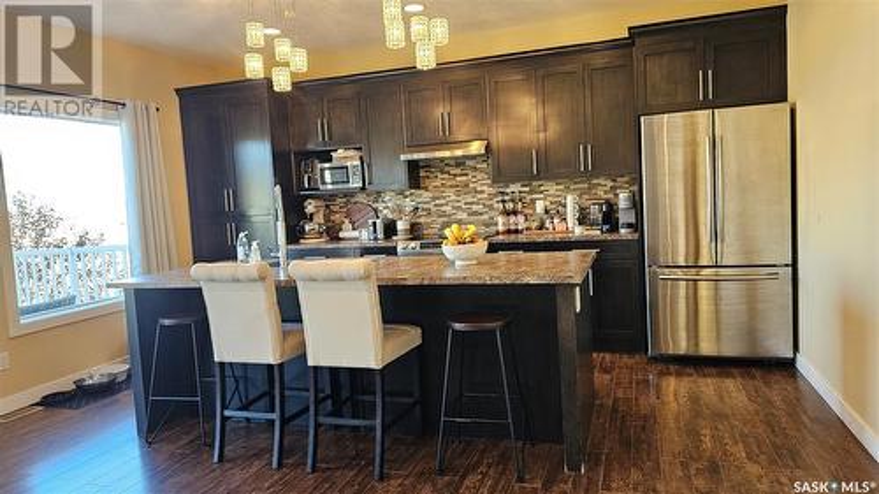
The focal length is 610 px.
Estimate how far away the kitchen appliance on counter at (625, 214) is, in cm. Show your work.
Endpoints: (626, 190), (627, 232)
True span ≈ 34.9 cm
Apparent span = √((627 - 626)² + (232 - 190)²) = 42 px
Distance = focal length × true span / apparent span = 610 × 34.9 / 42 = 506.9 cm
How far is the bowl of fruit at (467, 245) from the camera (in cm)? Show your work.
Endpoints: (441, 245), (487, 245)
True span ≈ 24.4 cm
Apparent span = 487 - 441 = 46 px
Distance = focal length × true span / apparent span = 610 × 24.4 / 46 = 323.6 cm
